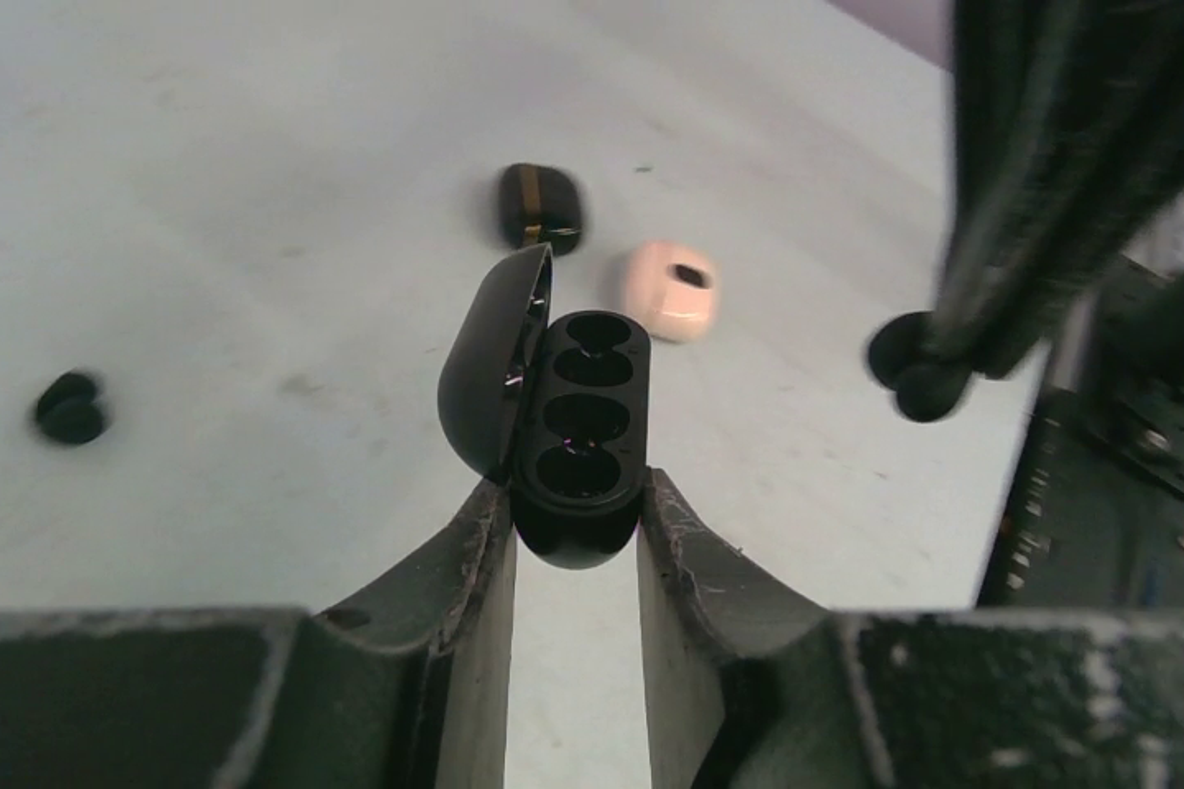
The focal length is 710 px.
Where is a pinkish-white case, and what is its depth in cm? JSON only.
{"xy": [668, 293], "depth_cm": 32.0}
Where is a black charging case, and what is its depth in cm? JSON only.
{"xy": [579, 411], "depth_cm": 13.8}
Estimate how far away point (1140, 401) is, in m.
0.386
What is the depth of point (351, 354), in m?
0.284
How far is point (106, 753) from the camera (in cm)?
3.0
